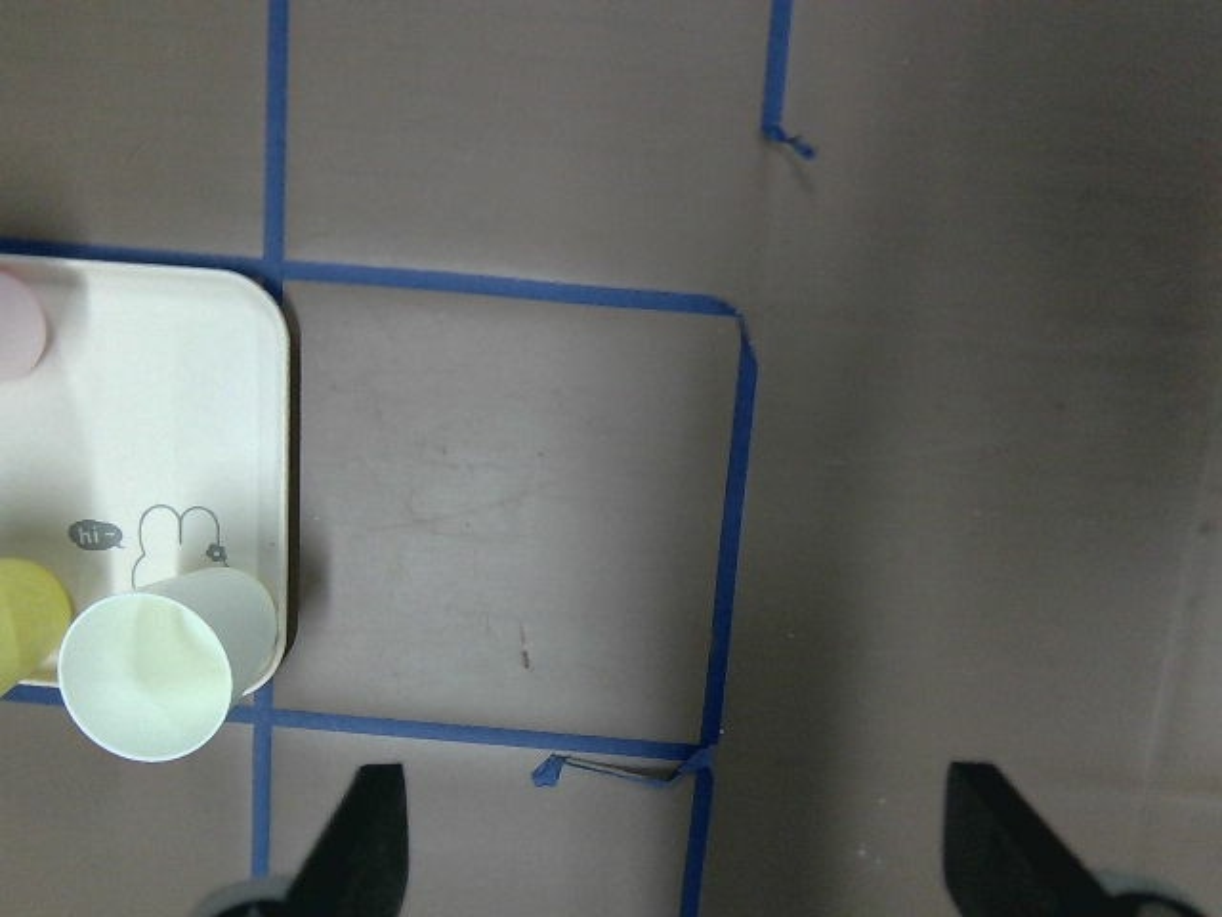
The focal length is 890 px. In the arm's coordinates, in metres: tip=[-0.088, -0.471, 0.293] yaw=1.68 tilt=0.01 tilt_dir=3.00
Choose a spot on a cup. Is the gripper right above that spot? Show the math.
Cup: at (159, 660)
Spot straight below the gripper: (643, 512)
Error right in the picture ≈ -0.248 m
Error up in the picture ≈ -0.066 m
Picture right, in the arm's axes = (cos(yaw), sin(yaw)) = (cos(1.68), sin(1.68)) = (-0.109, 0.994)
Picture up, in the arm's axes = (-sin(yaw), cos(yaw)) = (-0.994, -0.109)
Move = error right × picture right + error up × picture up = -0.248 × (-0.109, 0.994) + (-0.066) × (-0.994, -0.109) = (0.093, -0.239) m
Goal = tip + move = (-0.088, -0.471) + (0.093, -0.239) = (0.005, -0.710) m
Length of the move = √(0.093² + (-0.239)²) = 0.256 m
Lined up (within 0.02 m)? 0.256 ≥ 0.02, so no
